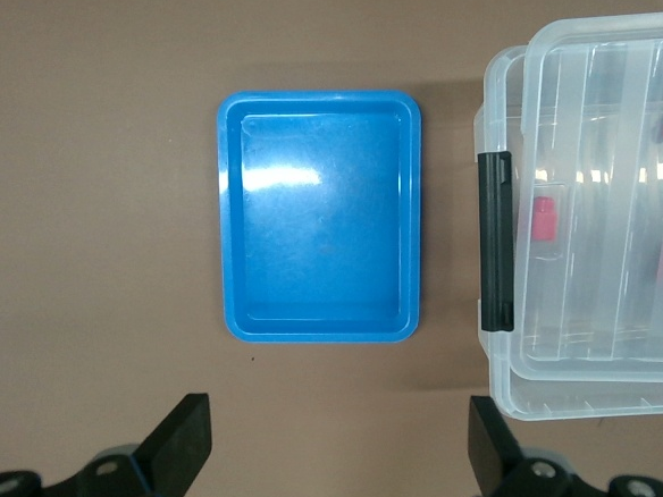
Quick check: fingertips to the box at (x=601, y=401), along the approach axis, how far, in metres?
about 0.294 metres

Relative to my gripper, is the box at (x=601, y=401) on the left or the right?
right

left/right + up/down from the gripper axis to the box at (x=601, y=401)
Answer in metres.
0.260 metres right and 0.119 metres down

